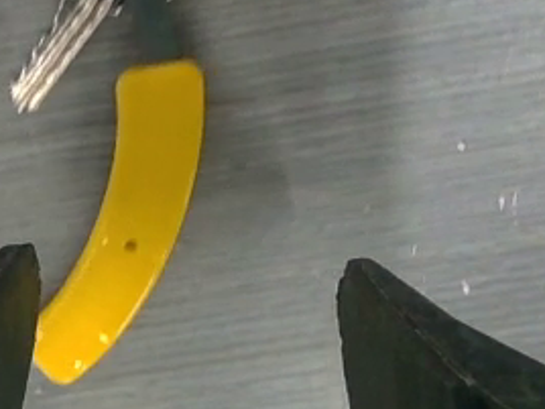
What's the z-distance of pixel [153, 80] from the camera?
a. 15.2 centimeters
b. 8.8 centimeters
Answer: a.
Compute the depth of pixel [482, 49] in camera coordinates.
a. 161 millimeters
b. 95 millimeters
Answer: a.
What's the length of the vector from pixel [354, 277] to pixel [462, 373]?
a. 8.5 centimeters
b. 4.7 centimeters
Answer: b.
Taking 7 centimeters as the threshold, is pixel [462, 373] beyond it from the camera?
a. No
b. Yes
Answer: b.
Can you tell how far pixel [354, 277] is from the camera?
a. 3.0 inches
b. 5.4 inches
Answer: b.
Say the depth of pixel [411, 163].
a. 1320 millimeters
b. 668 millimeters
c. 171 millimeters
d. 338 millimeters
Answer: c.
